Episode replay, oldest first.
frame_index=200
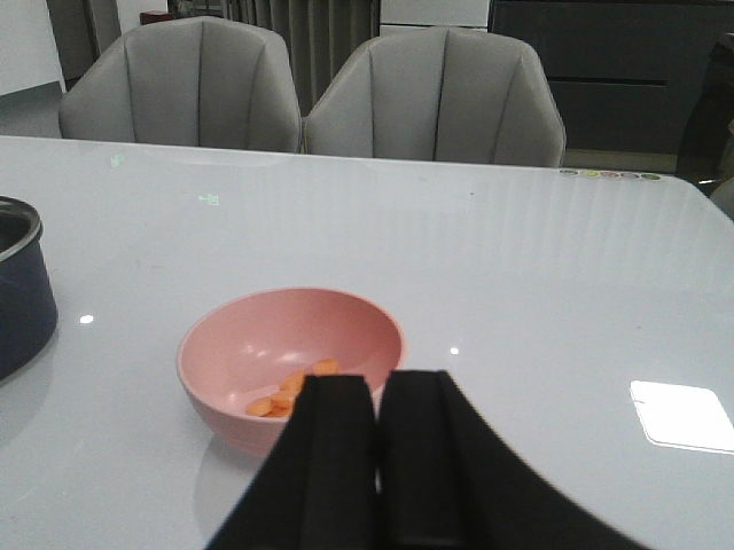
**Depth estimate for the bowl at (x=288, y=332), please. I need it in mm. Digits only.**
405

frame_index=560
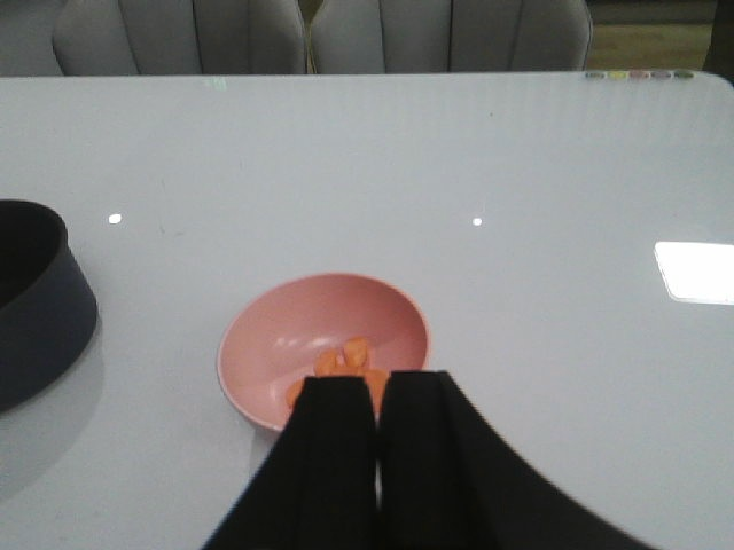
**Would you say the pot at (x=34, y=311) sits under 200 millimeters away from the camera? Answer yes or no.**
No.

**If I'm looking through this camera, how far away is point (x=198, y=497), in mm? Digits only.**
350

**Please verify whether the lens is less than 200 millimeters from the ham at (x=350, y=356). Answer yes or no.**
No.

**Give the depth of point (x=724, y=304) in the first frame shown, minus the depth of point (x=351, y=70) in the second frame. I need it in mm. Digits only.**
-531

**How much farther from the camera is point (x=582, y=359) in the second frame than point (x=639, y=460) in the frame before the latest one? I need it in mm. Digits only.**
66

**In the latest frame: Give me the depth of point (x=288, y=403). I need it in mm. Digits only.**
383

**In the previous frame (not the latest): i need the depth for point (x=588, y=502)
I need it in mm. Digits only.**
315

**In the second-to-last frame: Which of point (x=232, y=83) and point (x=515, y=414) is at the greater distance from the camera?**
point (x=232, y=83)

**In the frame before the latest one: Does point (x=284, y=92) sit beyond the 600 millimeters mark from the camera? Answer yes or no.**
Yes.

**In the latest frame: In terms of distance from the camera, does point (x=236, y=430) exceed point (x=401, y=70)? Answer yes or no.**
No.

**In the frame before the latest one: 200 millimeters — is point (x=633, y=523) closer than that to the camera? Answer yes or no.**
No.

